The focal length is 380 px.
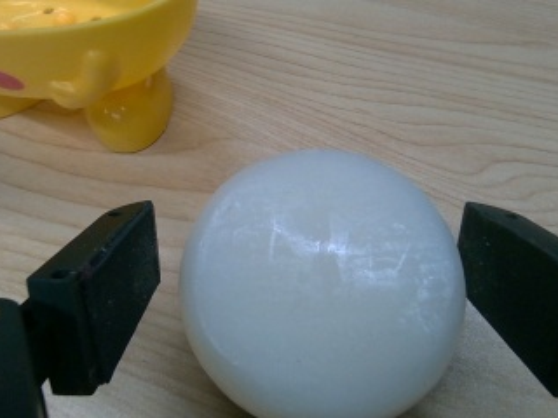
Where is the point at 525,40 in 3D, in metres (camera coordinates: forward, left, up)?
(0.166, -0.108, 0.074)

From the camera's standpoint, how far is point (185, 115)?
0.149 m

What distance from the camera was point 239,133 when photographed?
5.69 inches

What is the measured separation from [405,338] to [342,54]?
0.419ft

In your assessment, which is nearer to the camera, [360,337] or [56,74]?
[360,337]

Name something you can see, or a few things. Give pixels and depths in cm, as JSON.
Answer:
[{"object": "white ball", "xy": [321, 284], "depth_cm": 6.7}]

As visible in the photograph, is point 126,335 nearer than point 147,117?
Yes

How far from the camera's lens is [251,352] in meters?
0.075

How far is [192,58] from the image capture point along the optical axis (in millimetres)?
164

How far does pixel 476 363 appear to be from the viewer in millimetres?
106

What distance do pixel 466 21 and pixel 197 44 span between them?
122 mm

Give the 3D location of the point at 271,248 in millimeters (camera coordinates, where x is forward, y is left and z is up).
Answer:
(71, 1, -7)

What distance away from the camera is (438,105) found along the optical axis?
0.491 feet

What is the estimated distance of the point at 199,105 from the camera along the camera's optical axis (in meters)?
0.151

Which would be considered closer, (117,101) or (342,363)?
(342,363)

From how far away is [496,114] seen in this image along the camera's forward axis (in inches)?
5.79

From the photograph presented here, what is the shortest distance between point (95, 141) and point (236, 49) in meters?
0.072
